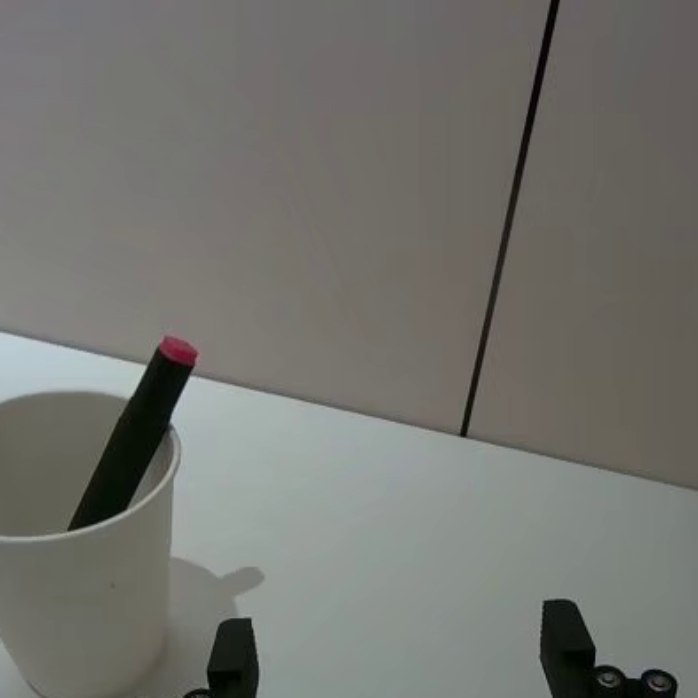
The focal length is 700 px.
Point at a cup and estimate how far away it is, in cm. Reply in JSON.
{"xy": [73, 601], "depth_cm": 26.6}
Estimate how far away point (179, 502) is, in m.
0.417
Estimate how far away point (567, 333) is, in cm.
43.2
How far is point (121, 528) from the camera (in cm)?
25.9
